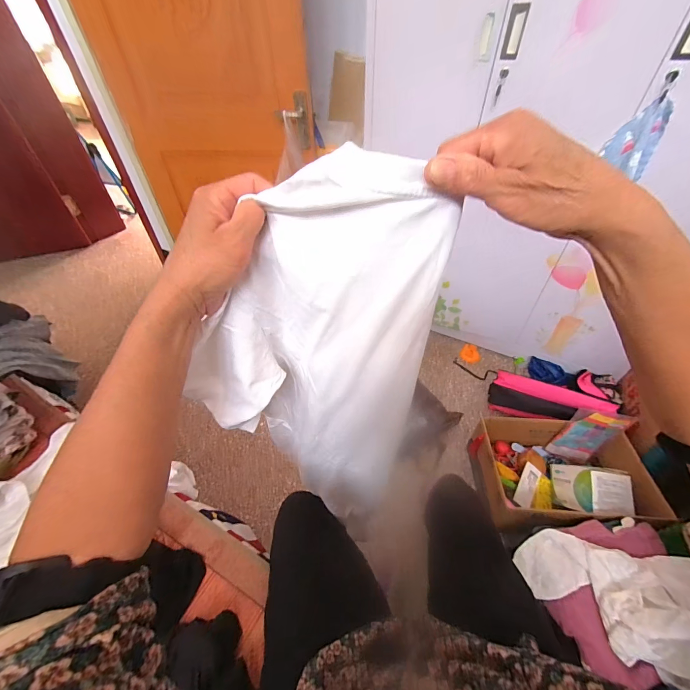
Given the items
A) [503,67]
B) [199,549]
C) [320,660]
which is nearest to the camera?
[320,660]

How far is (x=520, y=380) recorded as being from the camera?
1131mm

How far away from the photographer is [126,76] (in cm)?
105.9

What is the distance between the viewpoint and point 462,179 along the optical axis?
199mm

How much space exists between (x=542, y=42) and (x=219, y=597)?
4.365 ft

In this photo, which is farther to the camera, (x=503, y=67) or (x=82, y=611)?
(x=503, y=67)

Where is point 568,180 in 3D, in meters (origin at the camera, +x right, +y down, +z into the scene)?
(0.130, -0.096, 0.182)

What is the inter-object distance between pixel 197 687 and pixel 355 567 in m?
0.247

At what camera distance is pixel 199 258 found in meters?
0.232

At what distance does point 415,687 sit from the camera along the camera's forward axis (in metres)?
0.238

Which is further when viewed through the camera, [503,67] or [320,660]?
[503,67]

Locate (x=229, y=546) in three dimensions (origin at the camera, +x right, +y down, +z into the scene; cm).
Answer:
(-20.5, 35.7, 55.5)

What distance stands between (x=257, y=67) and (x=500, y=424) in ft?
4.690

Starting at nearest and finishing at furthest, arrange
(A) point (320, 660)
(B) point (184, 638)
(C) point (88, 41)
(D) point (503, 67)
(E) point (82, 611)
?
1. (E) point (82, 611)
2. (A) point (320, 660)
3. (B) point (184, 638)
4. (D) point (503, 67)
5. (C) point (88, 41)

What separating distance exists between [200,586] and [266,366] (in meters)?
0.436

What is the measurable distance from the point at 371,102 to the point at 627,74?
2.158 feet

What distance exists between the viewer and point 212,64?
3.429 feet

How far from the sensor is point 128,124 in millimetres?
1171

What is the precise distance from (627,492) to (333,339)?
3.205ft

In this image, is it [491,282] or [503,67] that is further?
[491,282]

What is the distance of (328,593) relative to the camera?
1.627 feet

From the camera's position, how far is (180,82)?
3.503 ft

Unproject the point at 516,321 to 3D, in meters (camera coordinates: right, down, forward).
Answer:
(0.684, -0.095, 1.250)
